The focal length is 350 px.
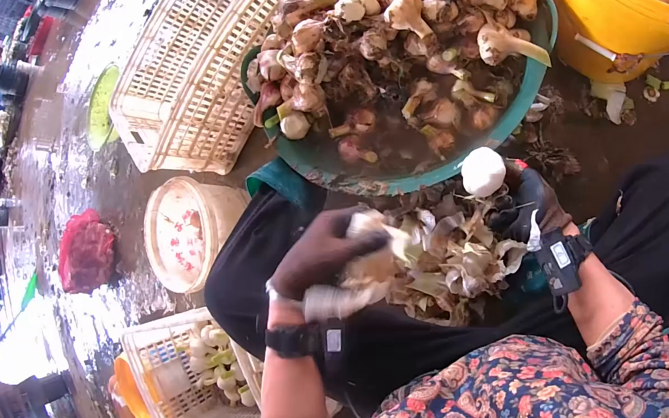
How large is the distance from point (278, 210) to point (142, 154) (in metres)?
0.454

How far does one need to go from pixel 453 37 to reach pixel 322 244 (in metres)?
0.394

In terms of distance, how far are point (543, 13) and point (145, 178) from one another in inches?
57.30

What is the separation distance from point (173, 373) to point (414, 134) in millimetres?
994

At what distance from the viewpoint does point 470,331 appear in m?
0.391

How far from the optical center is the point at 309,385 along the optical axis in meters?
0.350

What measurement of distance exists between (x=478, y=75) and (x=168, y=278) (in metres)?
0.809

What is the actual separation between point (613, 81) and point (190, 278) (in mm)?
1097

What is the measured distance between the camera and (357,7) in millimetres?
464

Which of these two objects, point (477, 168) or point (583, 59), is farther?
point (583, 59)

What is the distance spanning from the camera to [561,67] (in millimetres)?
579

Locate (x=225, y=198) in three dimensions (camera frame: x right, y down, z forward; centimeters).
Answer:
(-26.0, -2.4, 77.8)

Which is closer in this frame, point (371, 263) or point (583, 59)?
point (371, 263)

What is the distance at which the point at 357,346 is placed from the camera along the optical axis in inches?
14.49

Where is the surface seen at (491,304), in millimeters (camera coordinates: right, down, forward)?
(318, 202, 640)

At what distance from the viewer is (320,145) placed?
657 mm

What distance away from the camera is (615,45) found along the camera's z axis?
14.35 inches

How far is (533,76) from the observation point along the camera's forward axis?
460mm

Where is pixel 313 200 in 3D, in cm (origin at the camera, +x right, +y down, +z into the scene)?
(-3.9, -1.5, 62.2)

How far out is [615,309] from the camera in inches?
10.11
